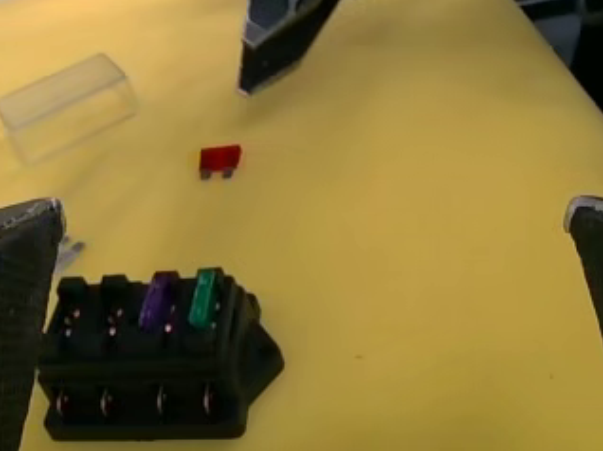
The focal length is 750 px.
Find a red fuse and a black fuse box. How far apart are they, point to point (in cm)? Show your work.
Red fuse: pixel (222, 162), depth ~ 31.3 cm
Black fuse box: pixel (167, 357), depth ~ 20.8 cm
Difference across the image ~ 5.6 cm
Depth difference = 31.3 - 20.8 = 10.5 cm
Total distance = sqrt(difference across the image**2 + depth difference**2) = sqrt(5.6**2 + 10.5**2) = 11.9 cm
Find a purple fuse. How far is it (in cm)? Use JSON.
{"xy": [160, 298], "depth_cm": 22.3}
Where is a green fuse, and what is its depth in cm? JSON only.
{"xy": [201, 317], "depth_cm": 21.0}
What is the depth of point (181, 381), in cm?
21.1
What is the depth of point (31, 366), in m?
0.089
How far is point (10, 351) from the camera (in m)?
0.081
